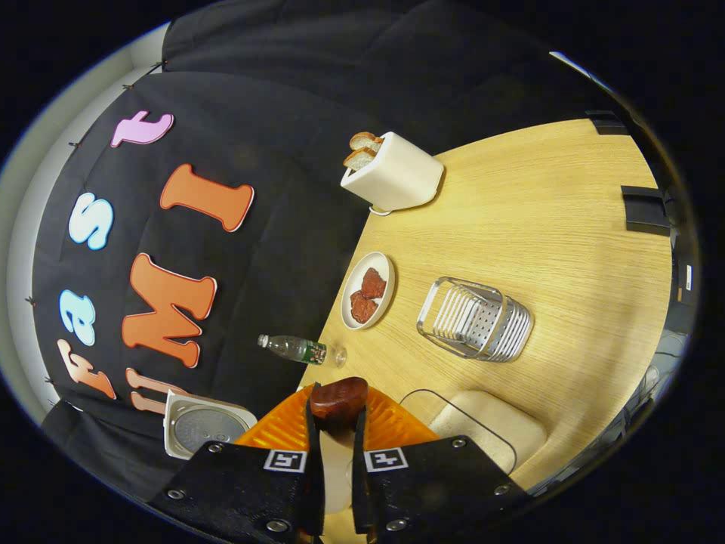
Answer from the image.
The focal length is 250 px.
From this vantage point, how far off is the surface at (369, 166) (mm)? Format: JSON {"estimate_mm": 410}
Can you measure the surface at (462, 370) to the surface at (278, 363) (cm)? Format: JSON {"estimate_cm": 66.3}
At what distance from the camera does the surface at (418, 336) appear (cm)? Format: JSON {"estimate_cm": 39.5}
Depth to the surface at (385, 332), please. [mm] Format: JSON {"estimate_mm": 487}
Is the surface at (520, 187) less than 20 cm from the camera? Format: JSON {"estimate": false}
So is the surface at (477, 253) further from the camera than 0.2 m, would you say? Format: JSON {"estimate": true}
